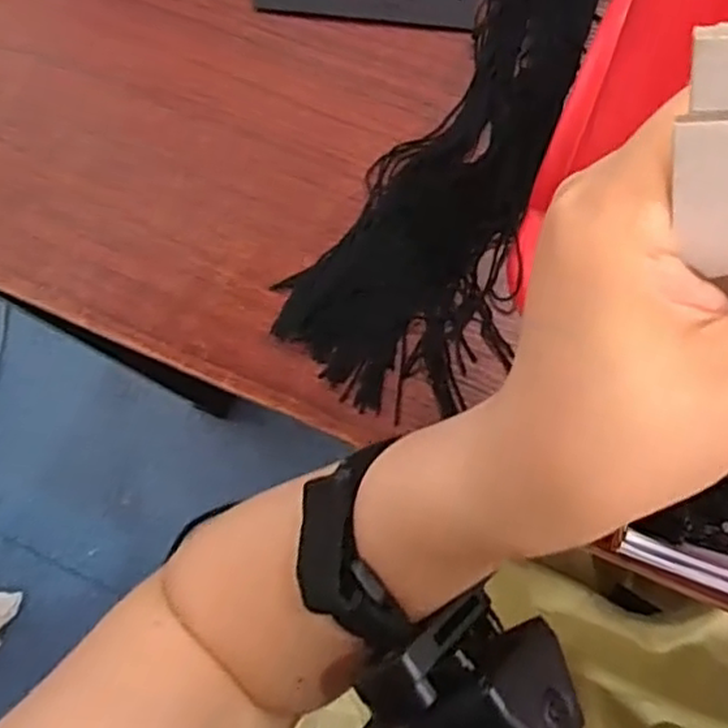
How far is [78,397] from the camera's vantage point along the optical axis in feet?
3.836

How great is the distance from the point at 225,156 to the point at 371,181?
0.079 meters

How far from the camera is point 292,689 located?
0.905 feet

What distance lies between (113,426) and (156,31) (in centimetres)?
82.4

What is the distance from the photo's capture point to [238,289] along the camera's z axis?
1.169 feet

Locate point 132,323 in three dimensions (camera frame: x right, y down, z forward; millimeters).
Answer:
(-102, -23, 363)

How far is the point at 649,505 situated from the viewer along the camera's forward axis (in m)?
0.149

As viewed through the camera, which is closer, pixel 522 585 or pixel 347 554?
pixel 347 554

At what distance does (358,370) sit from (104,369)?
2.981 ft

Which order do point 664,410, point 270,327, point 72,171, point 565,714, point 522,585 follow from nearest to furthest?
point 664,410 < point 565,714 < point 270,327 < point 72,171 < point 522,585

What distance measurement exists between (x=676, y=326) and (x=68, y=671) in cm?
23.3

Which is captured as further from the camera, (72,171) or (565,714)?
(72,171)

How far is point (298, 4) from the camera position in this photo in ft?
1.324

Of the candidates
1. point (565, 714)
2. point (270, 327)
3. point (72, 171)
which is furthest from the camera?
point (72, 171)

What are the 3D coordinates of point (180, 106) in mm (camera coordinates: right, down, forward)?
(-95, -138, 392)

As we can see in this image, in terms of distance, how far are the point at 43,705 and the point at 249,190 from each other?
0.717 feet

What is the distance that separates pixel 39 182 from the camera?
0.388 m

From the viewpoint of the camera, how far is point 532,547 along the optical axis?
16.8 centimetres

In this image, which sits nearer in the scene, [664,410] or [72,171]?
[664,410]

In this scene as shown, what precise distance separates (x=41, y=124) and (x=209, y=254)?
12.3 cm

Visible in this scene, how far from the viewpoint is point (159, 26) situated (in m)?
0.414

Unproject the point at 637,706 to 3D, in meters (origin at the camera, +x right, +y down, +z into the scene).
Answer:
(0.170, 0.203, 0.468)

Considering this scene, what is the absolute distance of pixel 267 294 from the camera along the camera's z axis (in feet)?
1.167
